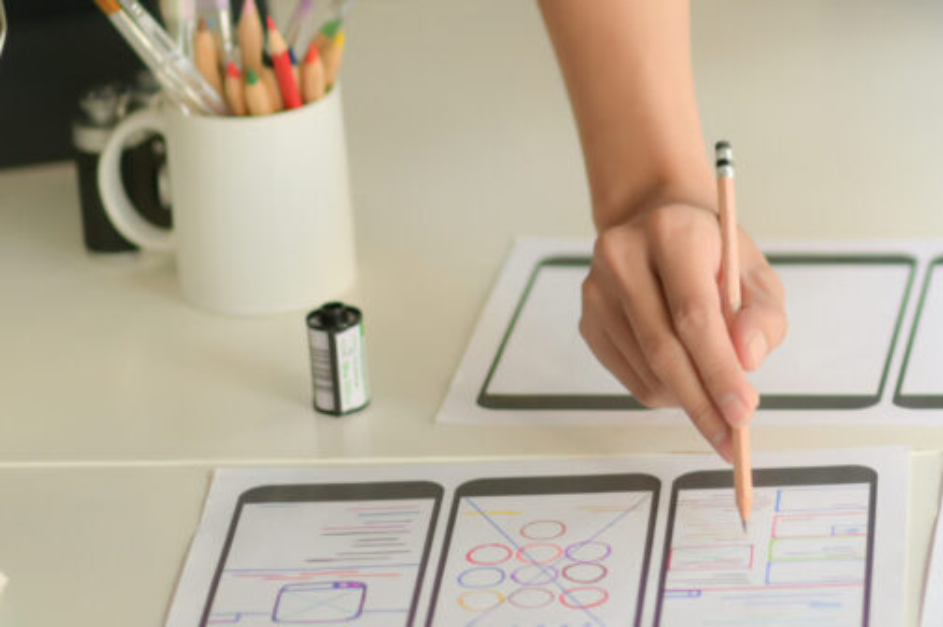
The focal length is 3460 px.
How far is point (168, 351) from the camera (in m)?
1.55
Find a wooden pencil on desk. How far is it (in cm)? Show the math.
Location: (732, 306)
Edge pixels: (723, 142), (745, 527)
Size in pixels = √((745 − 723)² + (527 − 142)²) = 386 px
Actual size ≈ 15.8 cm
Depth = focal length × actual size ÷ size in pixels = 3460 × 15.8 ÷ 386 = 141.6 cm
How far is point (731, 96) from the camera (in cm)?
177.3
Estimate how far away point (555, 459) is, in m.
1.46
